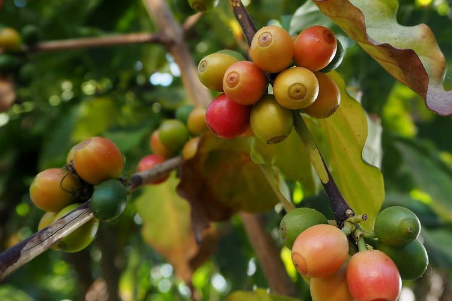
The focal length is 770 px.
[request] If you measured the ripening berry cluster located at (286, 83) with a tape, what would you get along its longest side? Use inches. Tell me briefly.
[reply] 1.7 inches, roughly.
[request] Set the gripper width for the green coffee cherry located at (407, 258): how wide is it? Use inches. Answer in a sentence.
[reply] That'd be about 0.6 inches.
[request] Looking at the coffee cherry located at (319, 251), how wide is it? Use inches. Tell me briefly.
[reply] Something like 0.6 inches.
